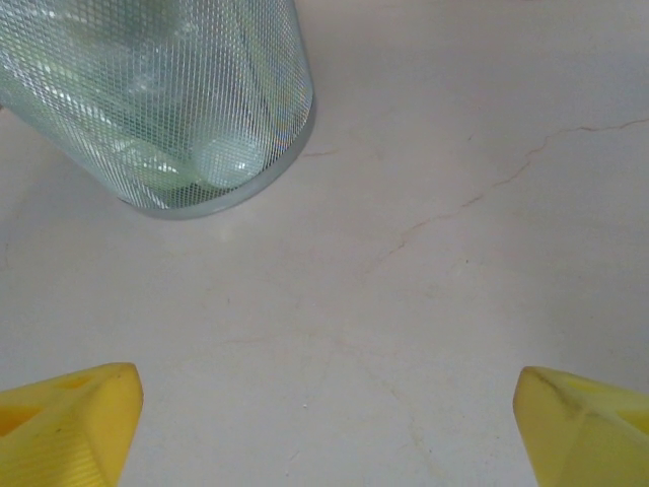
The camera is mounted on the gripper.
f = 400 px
Q1. Please report the distance between the lens and the spot at pixel (504, 406). In centimetres, please. A rough figure will do. Spell it out.
A1. twenty-one centimetres

Q2. closest to cam between the spot at pixel (243, 146) and the spot at pixel (353, 42)?
A2. the spot at pixel (243, 146)

Q3. What distance separates the spot at pixel (644, 319) from the spot at pixel (353, 42)? In centimetres, please. A rough figure will do. Spell it out.
A3. thirty-four centimetres

Q4. How far away from the viewer does the spot at pixel (644, 319) sit? In centimetres, please. A rough figure will do. Spell it out.
A4. twenty-two centimetres

Q5. How far would I have to move to get from the spot at pixel (514, 52) to the spot at pixel (504, 406) in a straight line? In centimetres, please. A rough figure will do. Spell it out.
A5. thirty centimetres

Q6. Give the depth of the spot at pixel (348, 180) relative to the camera. In centimetres, please. A rough figure will do. Spell it out.
A6. thirty-one centimetres

Q7. Tell me the distance between the camera and the spot at pixel (514, 52). In centimetres, please. A rough figure will do. Spell it out.
A7. thirty-four centimetres

